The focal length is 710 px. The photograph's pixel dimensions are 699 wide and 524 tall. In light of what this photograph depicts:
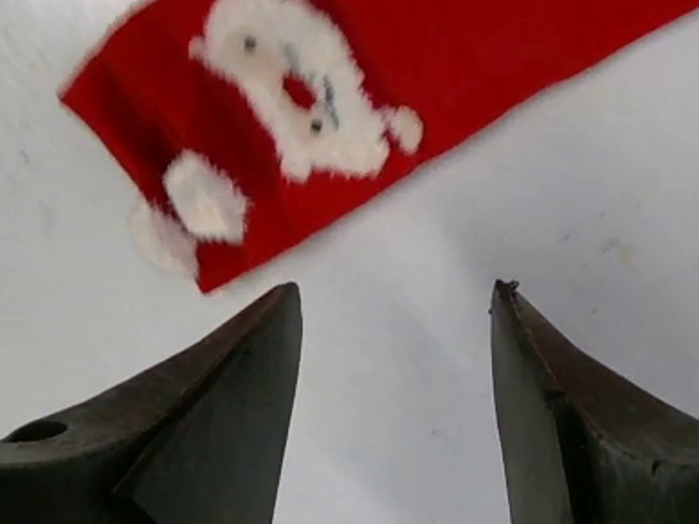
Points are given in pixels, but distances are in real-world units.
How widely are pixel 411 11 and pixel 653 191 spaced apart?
0.094 m

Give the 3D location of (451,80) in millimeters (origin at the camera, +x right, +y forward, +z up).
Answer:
(29, 198, 52)

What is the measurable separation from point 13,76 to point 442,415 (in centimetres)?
17.5

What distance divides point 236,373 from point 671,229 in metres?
0.166

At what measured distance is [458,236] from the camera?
224mm

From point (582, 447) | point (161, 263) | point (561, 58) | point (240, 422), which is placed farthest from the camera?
point (161, 263)

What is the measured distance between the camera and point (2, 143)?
226 mm

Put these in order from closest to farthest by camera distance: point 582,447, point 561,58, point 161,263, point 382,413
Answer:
point 582,447 → point 561,58 → point 161,263 → point 382,413

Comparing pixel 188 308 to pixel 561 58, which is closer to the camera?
pixel 561 58

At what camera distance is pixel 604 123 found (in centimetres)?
20.6

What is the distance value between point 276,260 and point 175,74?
66mm

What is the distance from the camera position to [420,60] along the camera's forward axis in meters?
0.196

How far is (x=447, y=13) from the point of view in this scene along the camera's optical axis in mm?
190

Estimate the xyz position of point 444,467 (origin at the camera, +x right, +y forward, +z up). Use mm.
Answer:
(34, 258, -74)

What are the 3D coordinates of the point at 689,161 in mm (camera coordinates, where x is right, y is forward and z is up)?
(105, 208, 31)

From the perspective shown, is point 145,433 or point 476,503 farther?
point 476,503

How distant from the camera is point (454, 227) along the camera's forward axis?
22.3cm

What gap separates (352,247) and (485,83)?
6.7cm

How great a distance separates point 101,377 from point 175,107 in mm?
105

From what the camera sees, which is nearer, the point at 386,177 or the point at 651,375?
the point at 386,177

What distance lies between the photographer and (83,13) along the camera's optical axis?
20.9cm

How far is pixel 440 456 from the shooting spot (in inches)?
10.10

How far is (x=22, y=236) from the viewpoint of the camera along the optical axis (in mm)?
238
